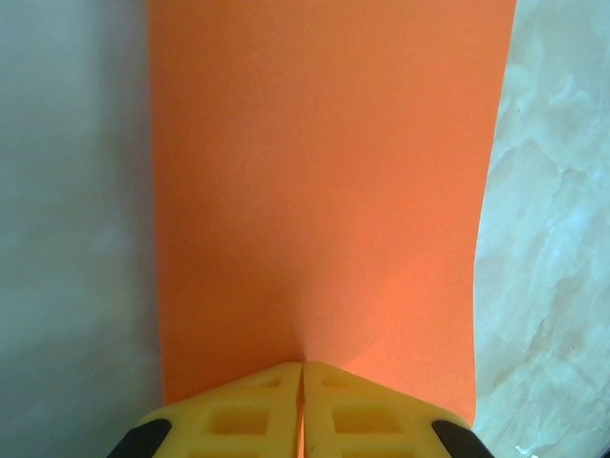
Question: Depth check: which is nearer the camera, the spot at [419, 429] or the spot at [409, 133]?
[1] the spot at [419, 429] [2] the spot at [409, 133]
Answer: [1]

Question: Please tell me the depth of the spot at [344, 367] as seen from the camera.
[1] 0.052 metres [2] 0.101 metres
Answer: [2]

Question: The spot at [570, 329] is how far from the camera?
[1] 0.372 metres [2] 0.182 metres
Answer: [2]

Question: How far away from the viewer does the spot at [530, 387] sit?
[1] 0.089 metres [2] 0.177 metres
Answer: [2]

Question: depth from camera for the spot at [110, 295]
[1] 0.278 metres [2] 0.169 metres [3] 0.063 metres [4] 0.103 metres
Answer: [3]

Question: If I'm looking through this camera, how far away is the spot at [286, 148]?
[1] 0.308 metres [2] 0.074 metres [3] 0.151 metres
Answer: [2]

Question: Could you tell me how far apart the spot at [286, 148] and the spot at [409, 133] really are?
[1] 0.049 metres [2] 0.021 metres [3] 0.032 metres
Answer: [3]

